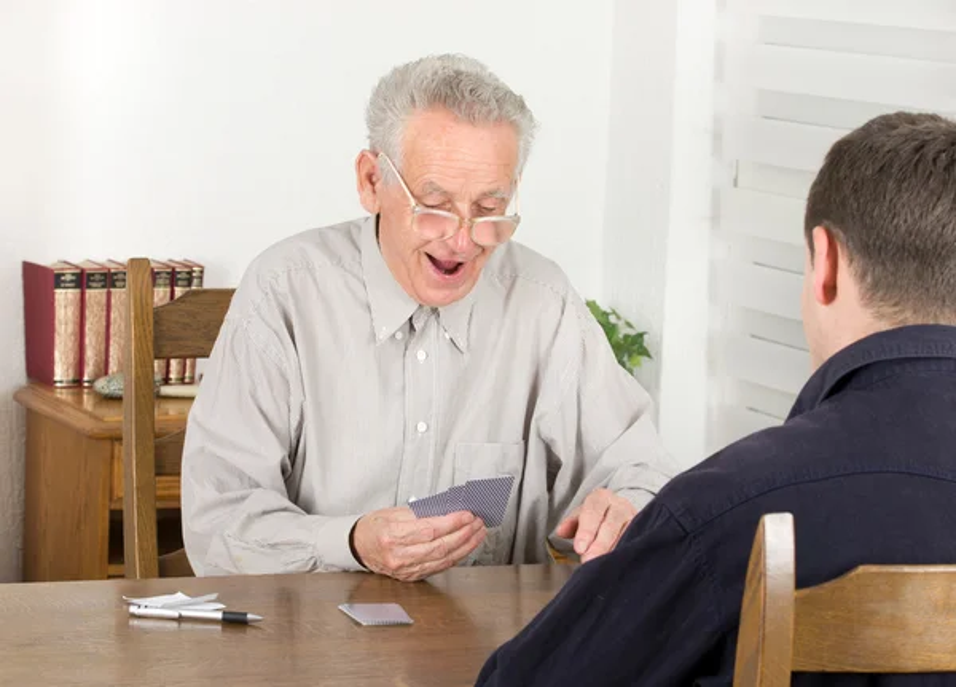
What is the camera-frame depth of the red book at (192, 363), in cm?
405.5
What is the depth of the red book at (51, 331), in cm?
390.8
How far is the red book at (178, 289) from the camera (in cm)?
401.8
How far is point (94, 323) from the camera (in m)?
3.924
